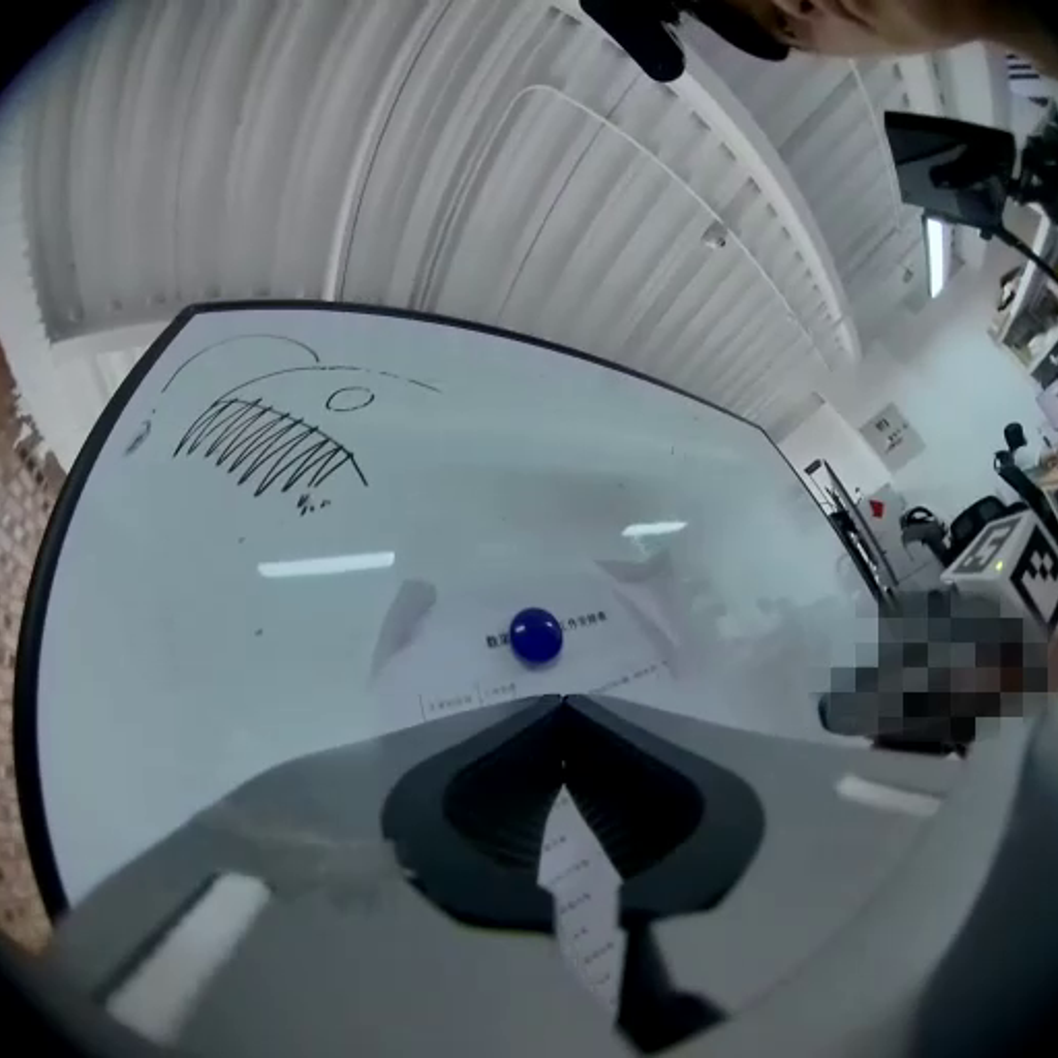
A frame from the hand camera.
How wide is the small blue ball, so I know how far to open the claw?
approx. 26 millimeters
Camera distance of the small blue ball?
approx. 152 millimeters
